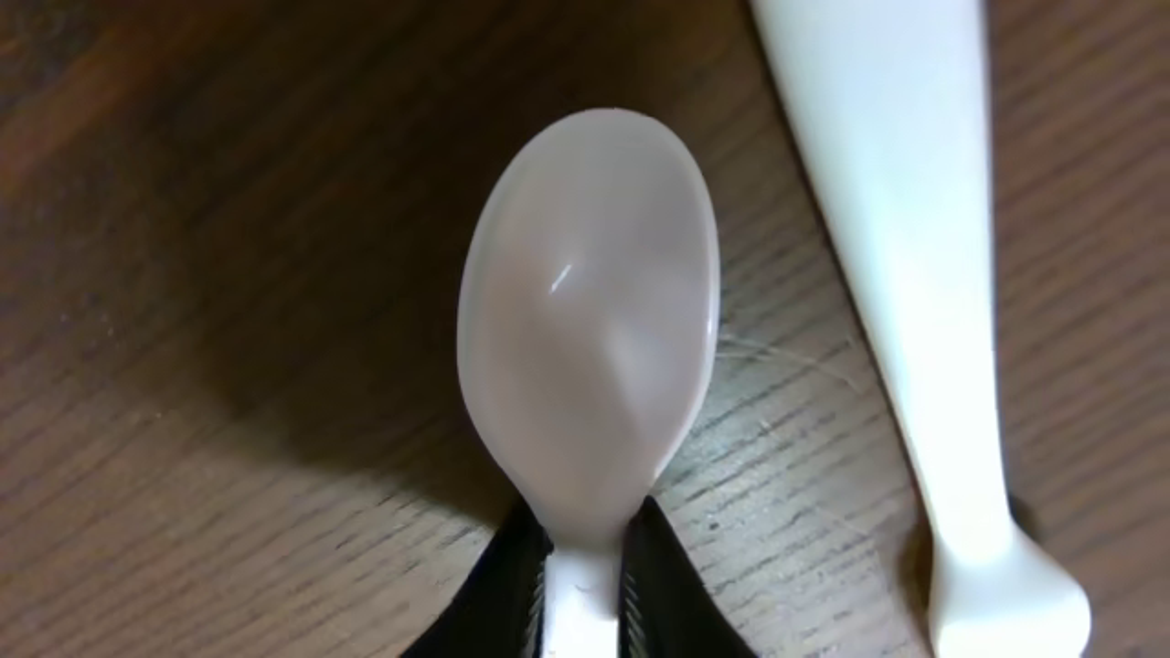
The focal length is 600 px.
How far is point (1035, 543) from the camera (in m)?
0.106
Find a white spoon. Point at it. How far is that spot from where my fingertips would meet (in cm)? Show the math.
Where the fingertips would meet: pixel (578, 544), depth ~ 9.5 cm
White spoon: pixel (591, 275), depth ~ 7.6 cm
Forward = object depth - fingertip depth = 7.6 - 9.5 = -1.9 cm
Right of the fingertips ~ 0.2 cm
Down from the fingertips ~ -4.1 cm
Distance = sqrt(forward**2 + right**2 + down**2) = sqrt((-1.9)**2 + 0.2**2 + (-4.1)**2) = 4.5 cm
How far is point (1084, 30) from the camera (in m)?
0.071
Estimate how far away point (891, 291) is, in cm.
8.0
